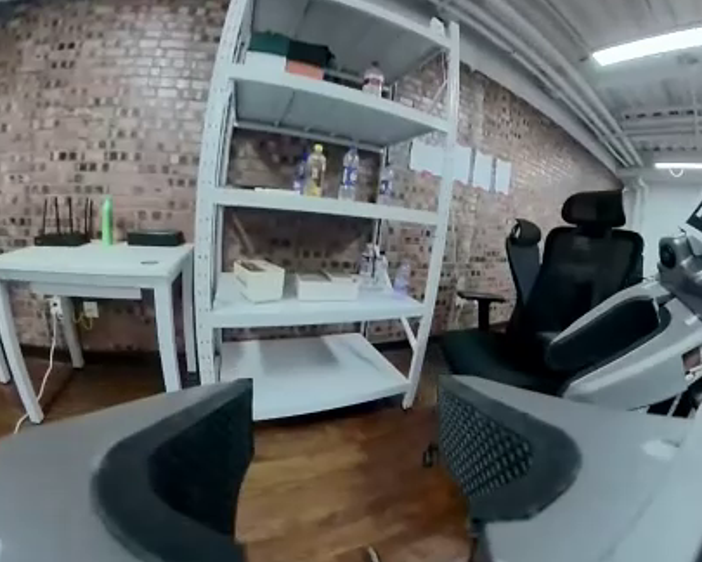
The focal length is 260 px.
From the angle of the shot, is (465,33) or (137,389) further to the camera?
(465,33)

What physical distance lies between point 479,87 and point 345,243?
1791 mm

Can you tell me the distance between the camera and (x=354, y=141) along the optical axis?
1.42 meters

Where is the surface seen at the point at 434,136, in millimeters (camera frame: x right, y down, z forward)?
(608, -1042, 1671)

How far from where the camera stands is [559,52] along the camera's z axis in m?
1.32

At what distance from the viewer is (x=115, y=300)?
116.3 centimetres

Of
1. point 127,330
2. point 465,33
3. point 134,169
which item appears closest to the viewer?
point 134,169

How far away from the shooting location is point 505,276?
2408 mm

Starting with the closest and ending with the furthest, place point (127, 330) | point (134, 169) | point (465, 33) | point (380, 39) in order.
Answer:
point (380, 39)
point (134, 169)
point (127, 330)
point (465, 33)

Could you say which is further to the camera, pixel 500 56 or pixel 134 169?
pixel 500 56

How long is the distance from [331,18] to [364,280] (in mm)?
1277

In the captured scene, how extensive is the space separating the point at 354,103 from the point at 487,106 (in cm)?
175.5

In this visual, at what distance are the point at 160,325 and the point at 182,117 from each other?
3.506ft

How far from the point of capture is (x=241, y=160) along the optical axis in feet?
4.11

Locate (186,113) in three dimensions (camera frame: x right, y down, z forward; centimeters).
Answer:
(-87.4, -86.3, 107.3)

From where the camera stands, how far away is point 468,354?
985 millimetres

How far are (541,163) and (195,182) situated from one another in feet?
10.52

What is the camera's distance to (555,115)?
2234mm

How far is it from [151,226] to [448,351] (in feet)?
5.16

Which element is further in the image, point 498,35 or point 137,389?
point 498,35

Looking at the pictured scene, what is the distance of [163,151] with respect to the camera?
1.08m

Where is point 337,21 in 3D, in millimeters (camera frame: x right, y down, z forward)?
(-61, -1112, 814)

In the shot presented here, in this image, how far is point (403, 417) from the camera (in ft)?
4.21
